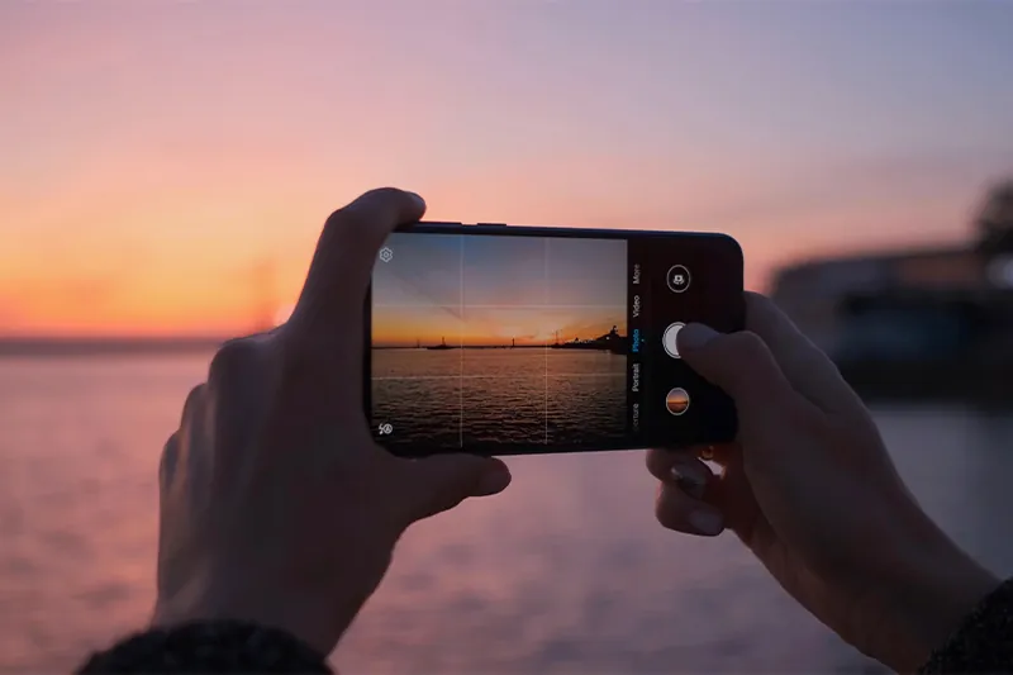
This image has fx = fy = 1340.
[INFO] viewer distance to the surface at (695, 429) (cm): 57
[INFO] lens-to-smartphone at (546, 337) distance (cm): 55
[INFO] lens-to-surface at (866, 512) distance (cm): 50
[INFO] the surface at (299, 366) distance to camera (cm): 44
[INFO] range to the surface at (626, 360) (cm): 57
